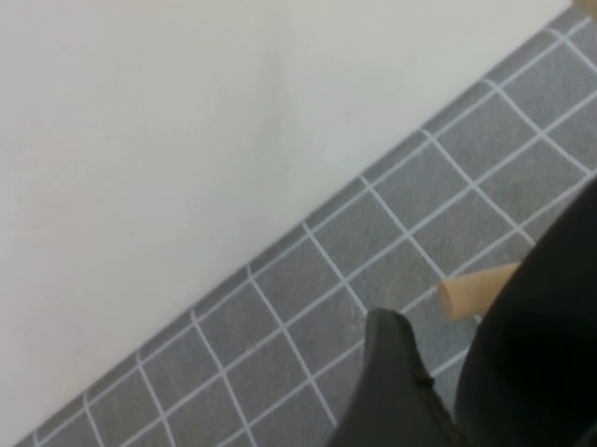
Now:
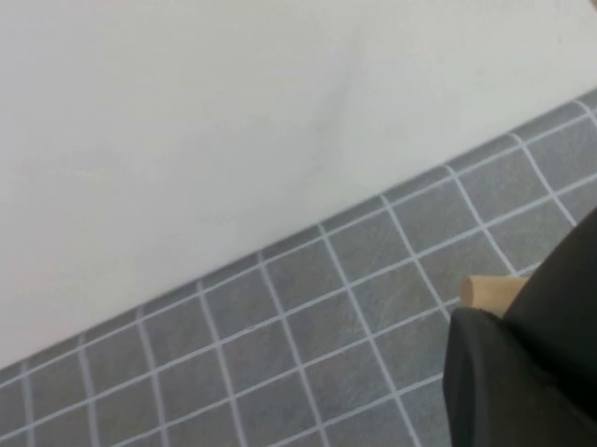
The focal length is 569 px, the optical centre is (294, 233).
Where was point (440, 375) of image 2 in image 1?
[459, 354]
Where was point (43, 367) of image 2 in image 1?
[54, 434]
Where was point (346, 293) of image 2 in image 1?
[343, 288]
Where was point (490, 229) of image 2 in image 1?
[481, 185]
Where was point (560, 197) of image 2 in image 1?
[550, 134]
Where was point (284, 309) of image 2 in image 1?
[284, 319]
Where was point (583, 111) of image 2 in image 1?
[555, 38]
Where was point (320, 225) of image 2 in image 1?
[304, 222]
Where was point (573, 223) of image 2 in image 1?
[570, 158]
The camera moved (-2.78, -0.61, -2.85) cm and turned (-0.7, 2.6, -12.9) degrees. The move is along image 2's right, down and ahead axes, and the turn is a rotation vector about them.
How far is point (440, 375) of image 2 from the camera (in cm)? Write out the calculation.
Match in image 1: (459, 354)
Lens distortion: small
With the camera's turn undone = (459, 354) rotated by (0.7, -2.6, 12.9) degrees = (401, 376)
Parallax in x = 401 − 440 = -39 px
Pixels from centre = 401 − 294 = 107 px
Depth = (focal length × move right − pixels from centre × move ahead) ÷ parallax = (569 × (-2.78) − 107 × (-2.85)) ÷ (-39) = (-1581.82 − (-304.95)) ÷ (-39) = -1276.87 ÷ (-39) = 32.7 cm
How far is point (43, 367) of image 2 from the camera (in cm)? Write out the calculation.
Match in image 1: (54, 434)
Lens distortion: small
With the camera's turn undone = (54, 434) rotated by (0.7, -2.6, 12.9) degrees = (-15, 368)
Parallax in x = -15 − 43 = -58 px
Pixels from centre = -15 − 294 = -309 px
Depth = (focal length × move right − pixels from centre × move ahead) ÷ parallax = (569 × (-2.78) − (-309) × (-2.85)) ÷ (-58) = (-1581.82 − 880.65) ÷ (-58) = -2462.47 ÷ (-58) = 42.5 cm
